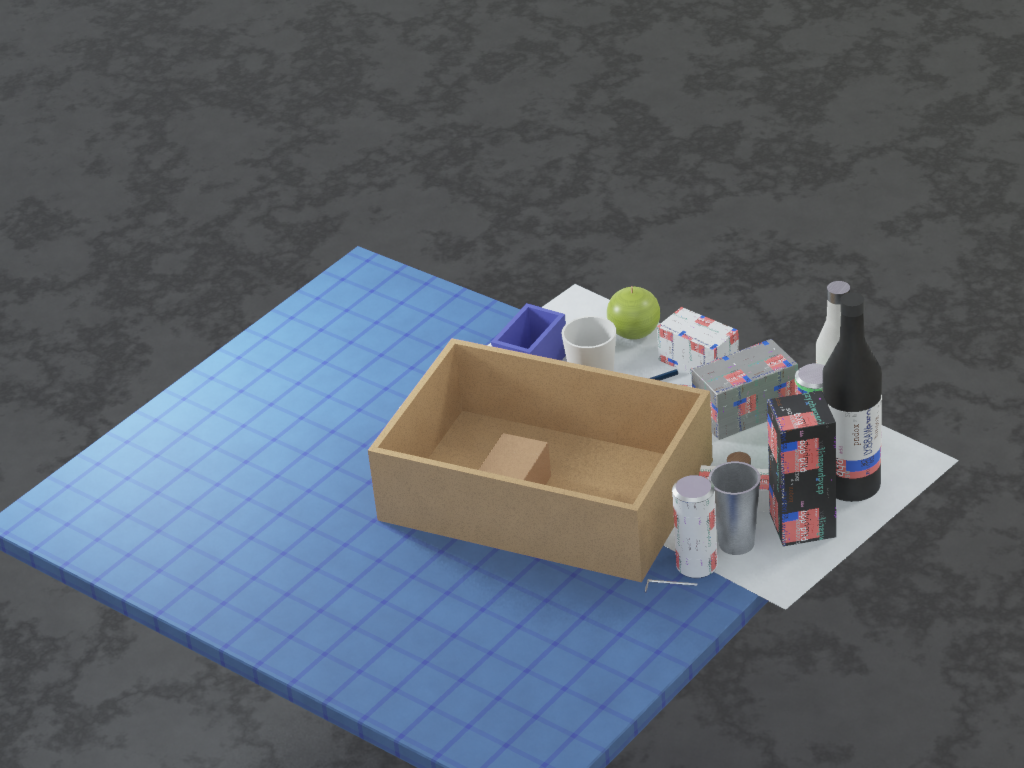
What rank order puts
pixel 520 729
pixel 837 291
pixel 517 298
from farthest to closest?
pixel 517 298 → pixel 837 291 → pixel 520 729

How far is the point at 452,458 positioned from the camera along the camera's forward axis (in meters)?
3.580

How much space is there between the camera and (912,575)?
14.035ft

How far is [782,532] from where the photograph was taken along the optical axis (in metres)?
3.371

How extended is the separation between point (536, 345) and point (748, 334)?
124.6 cm

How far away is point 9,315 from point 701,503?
7.189 ft

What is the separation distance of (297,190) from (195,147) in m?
0.300

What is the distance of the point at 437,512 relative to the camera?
343.4 cm

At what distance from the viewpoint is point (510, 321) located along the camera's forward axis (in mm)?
3712

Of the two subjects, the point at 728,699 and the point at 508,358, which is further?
the point at 728,699

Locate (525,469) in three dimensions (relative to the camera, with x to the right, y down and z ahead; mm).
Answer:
(18, 113, 3454)

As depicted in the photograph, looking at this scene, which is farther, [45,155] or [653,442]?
[45,155]

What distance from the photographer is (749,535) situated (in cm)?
336.4

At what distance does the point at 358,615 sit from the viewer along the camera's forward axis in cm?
334.5

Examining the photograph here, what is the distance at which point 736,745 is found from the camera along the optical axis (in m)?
4.001

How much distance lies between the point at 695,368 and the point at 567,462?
0.218m

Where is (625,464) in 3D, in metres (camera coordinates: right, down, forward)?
(0.154, 0.109, 3.541)

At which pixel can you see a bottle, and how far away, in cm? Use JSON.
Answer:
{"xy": [855, 405], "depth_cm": 335.0}
